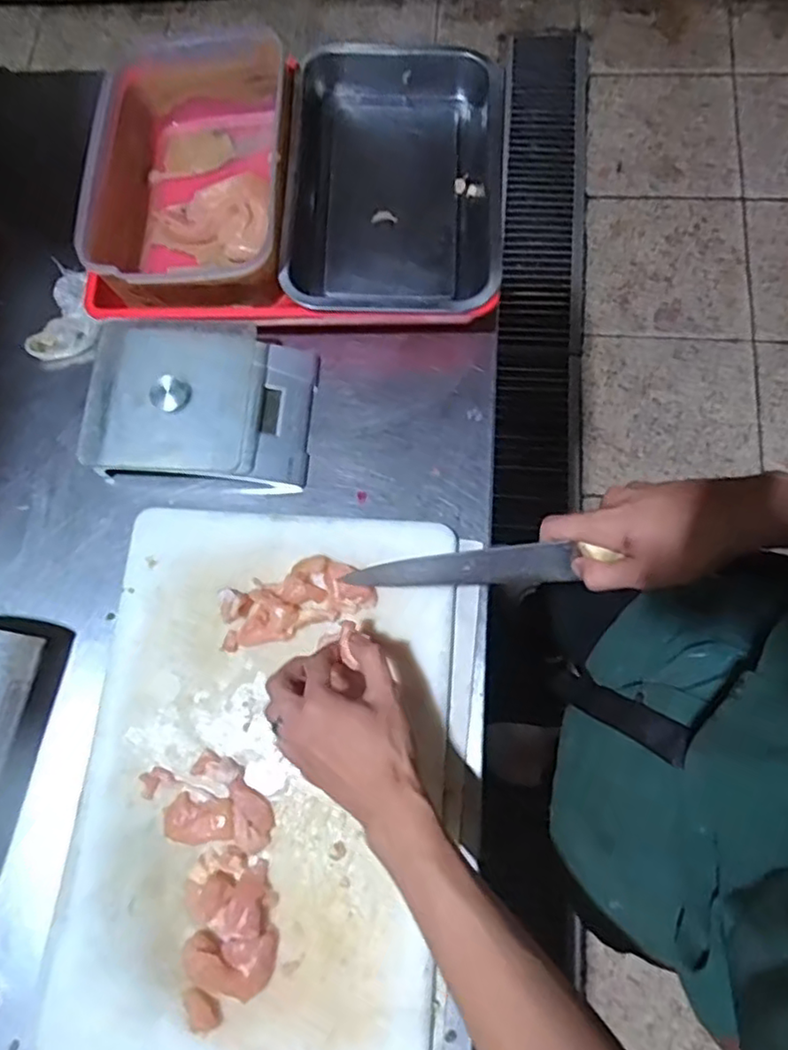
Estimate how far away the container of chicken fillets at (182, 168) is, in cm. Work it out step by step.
Opposite edges: (180, 37), (180, 307)
Real span: about 27.3 cm
Apparent span = 307 - 37 = 270 px
Focal length: about 650 px
Distance = focal length * real span / apparent span = 650 * 27.3 / 270 = 65.7 cm
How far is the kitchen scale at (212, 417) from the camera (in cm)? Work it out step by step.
Opposite edges: (84, 406), (312, 406)
Real span: about 21.5 cm
Apparent span = 312 - 84 = 228 px
Distance = focal length * real span / apparent span = 650 * 21.5 / 228 = 61.3 cm
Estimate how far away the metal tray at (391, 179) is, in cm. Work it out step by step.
Opposite edges: (391, 48), (391, 313)
Real span: about 26.6 cm
Apparent span = 313 - 48 = 265 px
Distance = focal length * real span / apparent span = 650 * 26.6 / 265 = 65.2 cm
